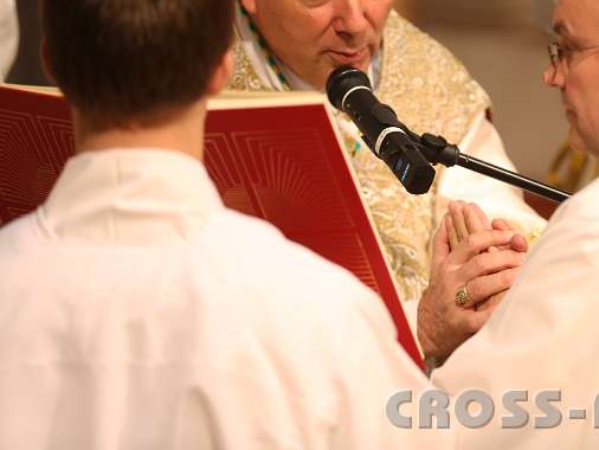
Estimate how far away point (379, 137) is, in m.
5.699
